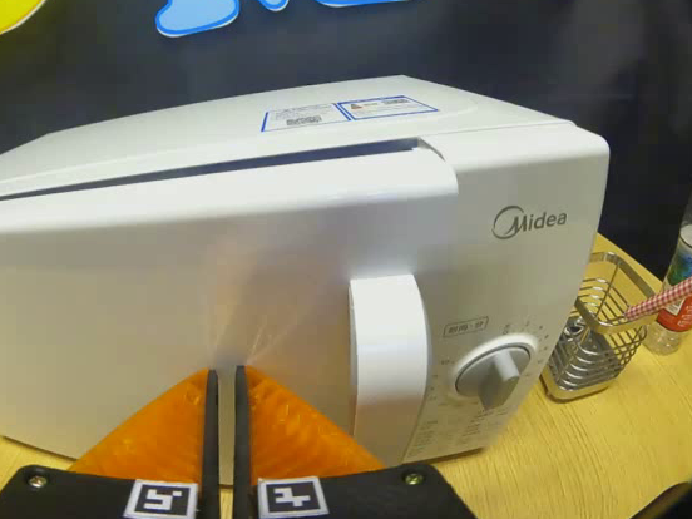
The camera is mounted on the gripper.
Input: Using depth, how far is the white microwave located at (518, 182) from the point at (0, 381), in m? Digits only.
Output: 0.263
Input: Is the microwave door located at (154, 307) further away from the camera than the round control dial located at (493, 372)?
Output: no
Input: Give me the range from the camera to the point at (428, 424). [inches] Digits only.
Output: 7.9
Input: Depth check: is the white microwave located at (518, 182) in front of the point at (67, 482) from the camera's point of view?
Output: no
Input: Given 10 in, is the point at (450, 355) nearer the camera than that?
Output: yes
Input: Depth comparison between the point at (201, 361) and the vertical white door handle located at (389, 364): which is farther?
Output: point at (201, 361)
